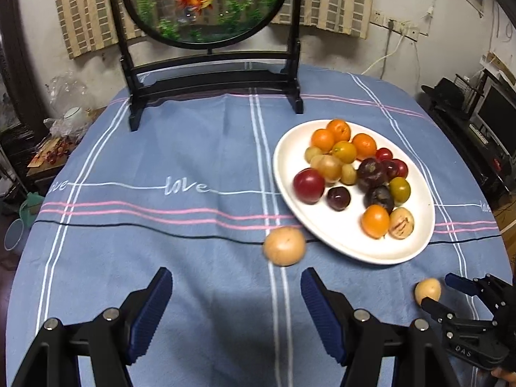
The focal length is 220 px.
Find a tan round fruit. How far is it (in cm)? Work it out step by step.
Pixel: (285, 245)
Edge pixels: (263, 246), (305, 246)
Size in the image = 305 - 263 = 42 px
Physical size: about 4.5 cm
Distance = focal length * physical size / size in the image = 220 * 4.5 / 42 = 23.6 cm
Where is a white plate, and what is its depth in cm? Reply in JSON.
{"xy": [339, 231], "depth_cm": 24.8}
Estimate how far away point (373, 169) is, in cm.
24.9
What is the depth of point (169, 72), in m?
0.530
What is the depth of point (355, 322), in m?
0.067
